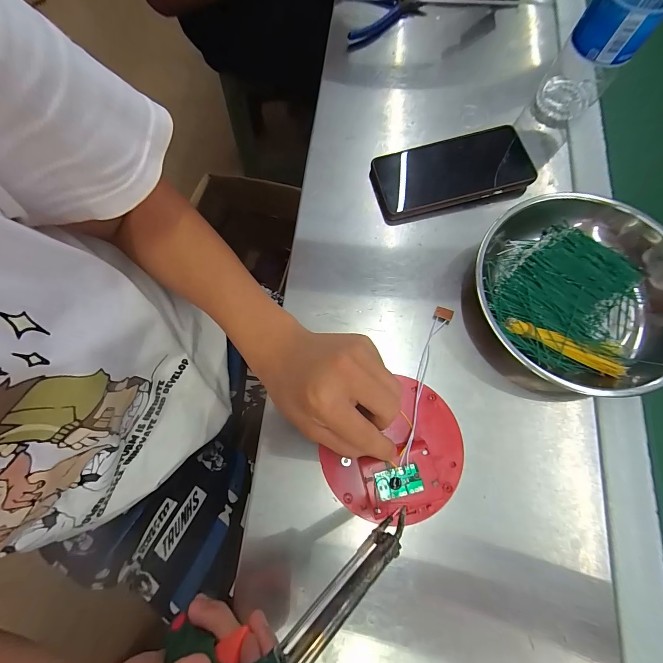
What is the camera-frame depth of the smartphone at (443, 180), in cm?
34.1
